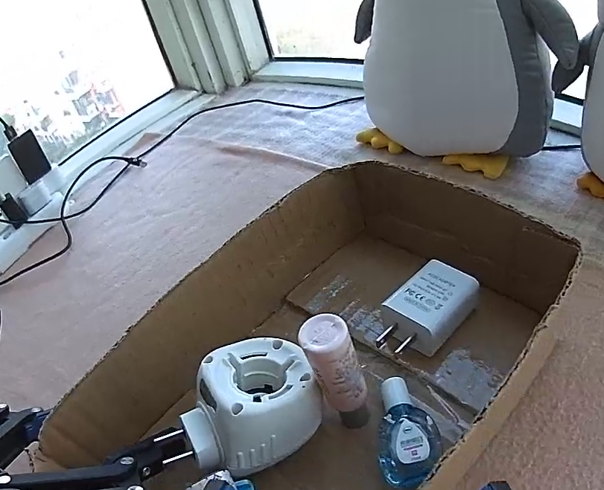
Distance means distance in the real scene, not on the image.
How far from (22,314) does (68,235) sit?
112mm

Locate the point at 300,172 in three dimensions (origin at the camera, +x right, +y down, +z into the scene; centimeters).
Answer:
(-0.2, -7.0, 43.6)

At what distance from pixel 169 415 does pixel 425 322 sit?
0.159m

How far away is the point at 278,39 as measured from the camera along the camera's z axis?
67.2 centimetres

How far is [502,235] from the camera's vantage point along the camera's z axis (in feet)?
0.778

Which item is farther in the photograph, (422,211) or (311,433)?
(422,211)

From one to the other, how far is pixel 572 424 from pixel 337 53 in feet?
1.852

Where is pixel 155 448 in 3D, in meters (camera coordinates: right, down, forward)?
(-0.075, 0.096, 0.204)

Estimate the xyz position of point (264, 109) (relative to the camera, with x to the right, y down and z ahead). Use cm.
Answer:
(-5.2, -18.3, 59.8)

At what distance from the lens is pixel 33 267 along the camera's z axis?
1.499 feet

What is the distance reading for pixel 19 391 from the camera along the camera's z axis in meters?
0.322

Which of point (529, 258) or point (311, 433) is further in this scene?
point (529, 258)

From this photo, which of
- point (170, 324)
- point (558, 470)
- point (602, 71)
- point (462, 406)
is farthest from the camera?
point (602, 71)

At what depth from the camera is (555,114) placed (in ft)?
1.335

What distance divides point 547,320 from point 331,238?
170mm

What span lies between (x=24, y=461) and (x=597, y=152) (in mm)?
481

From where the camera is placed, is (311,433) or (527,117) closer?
(311,433)

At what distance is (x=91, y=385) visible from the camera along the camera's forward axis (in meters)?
0.222

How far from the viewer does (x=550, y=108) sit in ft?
1.135

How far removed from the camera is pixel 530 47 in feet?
1.035

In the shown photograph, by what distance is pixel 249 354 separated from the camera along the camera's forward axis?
21.9cm

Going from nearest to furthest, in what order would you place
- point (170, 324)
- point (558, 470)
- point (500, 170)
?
point (558, 470) < point (170, 324) < point (500, 170)

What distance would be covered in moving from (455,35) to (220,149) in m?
0.296
